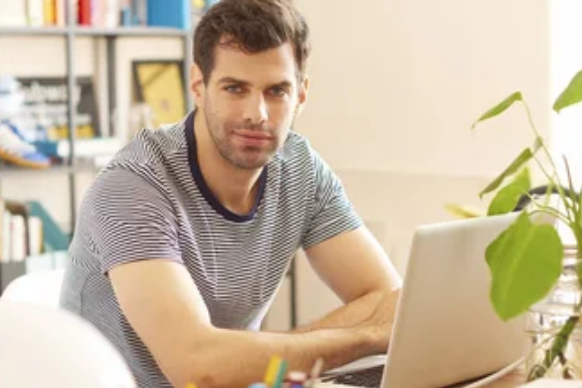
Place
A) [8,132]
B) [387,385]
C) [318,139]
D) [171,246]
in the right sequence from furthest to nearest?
[318,139]
[8,132]
[171,246]
[387,385]

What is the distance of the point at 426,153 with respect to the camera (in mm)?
4683

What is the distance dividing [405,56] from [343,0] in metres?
0.32

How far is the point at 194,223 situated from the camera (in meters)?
2.52

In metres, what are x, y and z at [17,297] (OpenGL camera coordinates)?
(-0.44, -0.17, -2.31)

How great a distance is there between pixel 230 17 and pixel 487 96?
2056mm

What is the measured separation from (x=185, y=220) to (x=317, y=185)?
361 millimetres

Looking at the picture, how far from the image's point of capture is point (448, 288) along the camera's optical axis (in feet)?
6.32

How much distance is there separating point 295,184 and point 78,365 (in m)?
1.54

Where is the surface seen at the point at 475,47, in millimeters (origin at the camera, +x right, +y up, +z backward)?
(576, 458, -4543)

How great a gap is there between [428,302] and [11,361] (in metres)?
0.85

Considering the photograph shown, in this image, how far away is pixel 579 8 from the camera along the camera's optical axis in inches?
172

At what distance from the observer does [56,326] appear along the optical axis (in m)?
1.20

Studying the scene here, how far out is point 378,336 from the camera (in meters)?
2.28

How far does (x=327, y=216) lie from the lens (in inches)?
108

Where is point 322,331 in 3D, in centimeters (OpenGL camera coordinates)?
(5, -21, -225)

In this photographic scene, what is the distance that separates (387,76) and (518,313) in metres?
3.16

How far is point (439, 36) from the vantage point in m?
4.64

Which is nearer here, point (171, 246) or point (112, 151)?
point (171, 246)

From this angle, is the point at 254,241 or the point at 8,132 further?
the point at 8,132

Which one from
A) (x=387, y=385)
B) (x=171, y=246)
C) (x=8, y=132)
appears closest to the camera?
(x=387, y=385)

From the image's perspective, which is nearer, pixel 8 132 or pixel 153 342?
pixel 153 342

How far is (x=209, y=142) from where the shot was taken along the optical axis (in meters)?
2.56
